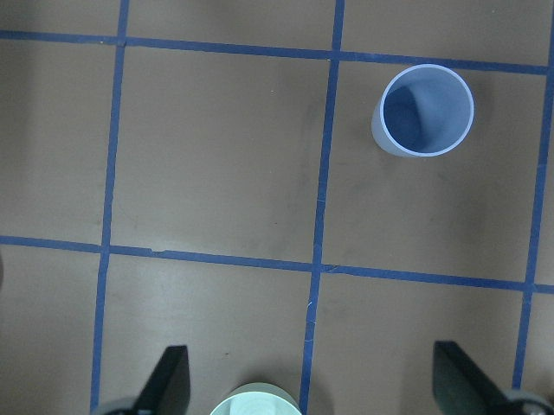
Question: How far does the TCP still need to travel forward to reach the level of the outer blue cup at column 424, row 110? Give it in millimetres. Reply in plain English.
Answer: About 274 millimetres along the axis.

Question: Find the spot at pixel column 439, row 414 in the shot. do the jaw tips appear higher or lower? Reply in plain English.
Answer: The jaw tips are higher in the shot.

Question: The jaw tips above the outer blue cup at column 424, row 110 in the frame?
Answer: No.

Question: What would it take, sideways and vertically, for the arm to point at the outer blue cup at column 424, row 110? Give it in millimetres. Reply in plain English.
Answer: 141 millimetres to the right and 136 millimetres up should do it.

